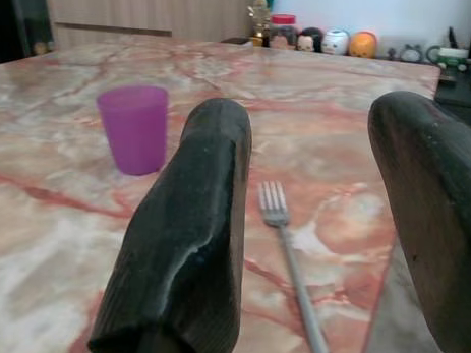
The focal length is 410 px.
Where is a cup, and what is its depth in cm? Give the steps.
Position in the image: (132, 110)
Edge pixels: (105, 130), (166, 130)
Apparent size = 166 - 105 = 61 px
Actual size: about 6.2 cm
Distance = focal length * actual size / apparent size = 410 * 6.2 / 61 = 41.7 cm
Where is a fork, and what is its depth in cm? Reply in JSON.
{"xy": [270, 191], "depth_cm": 40.5}
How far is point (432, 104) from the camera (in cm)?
8.8
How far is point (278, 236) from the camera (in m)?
0.349
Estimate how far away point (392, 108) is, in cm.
9.2
